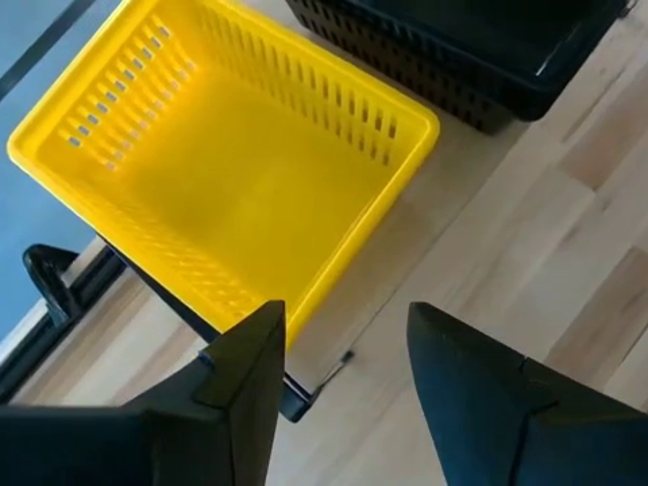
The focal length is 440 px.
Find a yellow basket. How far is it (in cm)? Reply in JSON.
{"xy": [223, 146], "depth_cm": 24.6}
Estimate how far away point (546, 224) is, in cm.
36.0
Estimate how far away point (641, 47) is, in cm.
38.0
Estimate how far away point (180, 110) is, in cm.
24.8
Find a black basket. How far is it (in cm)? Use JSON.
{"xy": [490, 95], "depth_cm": 19.4}
